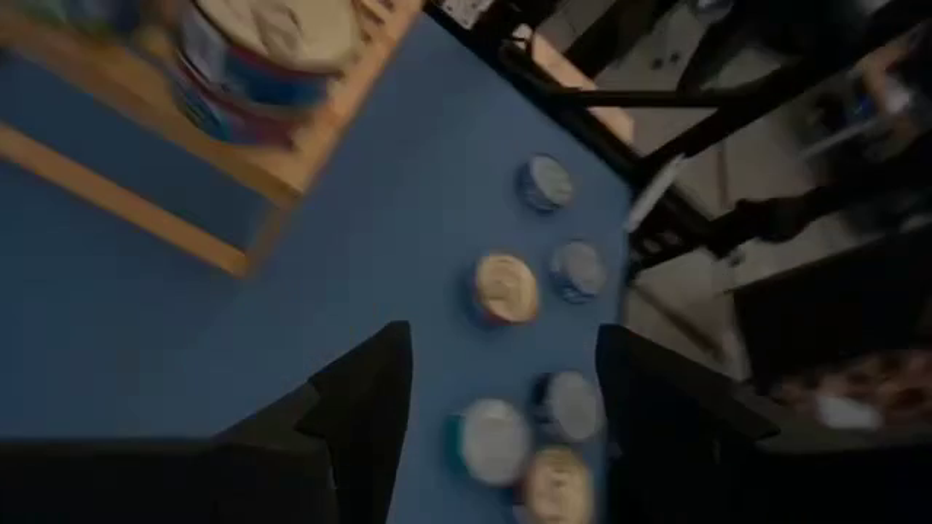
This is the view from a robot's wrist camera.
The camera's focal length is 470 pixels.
(1) What distance is the can at x=267, y=48 from the robot's fingertips?
Solution: 18.7 cm
